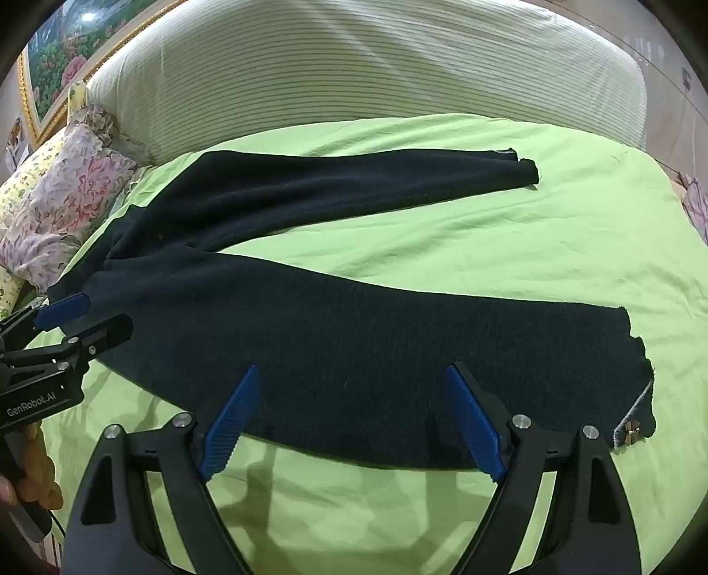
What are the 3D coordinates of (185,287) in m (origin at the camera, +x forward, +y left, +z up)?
(0.216, 0.152, 0.005)

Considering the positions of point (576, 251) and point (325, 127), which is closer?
point (576, 251)

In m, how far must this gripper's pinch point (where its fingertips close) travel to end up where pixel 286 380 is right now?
0.065

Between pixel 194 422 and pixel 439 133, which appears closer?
pixel 194 422

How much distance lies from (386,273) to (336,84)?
1.251 ft

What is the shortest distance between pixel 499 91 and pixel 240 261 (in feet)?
1.747

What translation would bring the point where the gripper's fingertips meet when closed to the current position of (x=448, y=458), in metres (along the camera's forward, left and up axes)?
(0.002, -0.055, -0.060)

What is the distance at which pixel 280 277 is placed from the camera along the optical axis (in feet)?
0.712

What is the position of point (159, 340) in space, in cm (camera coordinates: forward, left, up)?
(19.1, 16.7, -4.1)

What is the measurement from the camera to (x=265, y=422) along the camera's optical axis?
0.156m

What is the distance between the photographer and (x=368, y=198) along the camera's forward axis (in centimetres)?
27.6

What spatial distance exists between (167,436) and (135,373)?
17.3cm

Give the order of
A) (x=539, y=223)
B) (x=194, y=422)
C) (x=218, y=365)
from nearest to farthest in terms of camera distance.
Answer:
(x=194, y=422) → (x=218, y=365) → (x=539, y=223)

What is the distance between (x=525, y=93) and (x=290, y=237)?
531mm

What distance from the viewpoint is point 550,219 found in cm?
22.8

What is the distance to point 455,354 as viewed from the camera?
16.7 centimetres

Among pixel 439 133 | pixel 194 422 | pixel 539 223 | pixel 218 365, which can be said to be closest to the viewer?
pixel 194 422

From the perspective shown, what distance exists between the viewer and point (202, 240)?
0.266m

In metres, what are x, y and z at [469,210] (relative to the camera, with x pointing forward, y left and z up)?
(0.261, -0.124, 0.088)

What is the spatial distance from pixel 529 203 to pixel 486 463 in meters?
0.288

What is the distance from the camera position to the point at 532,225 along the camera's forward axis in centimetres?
23.2

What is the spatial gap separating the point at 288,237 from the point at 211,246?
0.085m

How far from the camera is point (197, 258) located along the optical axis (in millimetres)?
235

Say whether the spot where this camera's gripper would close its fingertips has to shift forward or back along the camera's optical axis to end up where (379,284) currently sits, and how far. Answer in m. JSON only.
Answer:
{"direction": "forward", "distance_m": 0.084}

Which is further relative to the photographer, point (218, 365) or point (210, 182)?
point (210, 182)

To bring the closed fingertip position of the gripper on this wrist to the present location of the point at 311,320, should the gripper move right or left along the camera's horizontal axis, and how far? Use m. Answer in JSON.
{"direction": "left", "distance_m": 0.031}

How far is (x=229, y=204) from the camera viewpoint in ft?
0.910
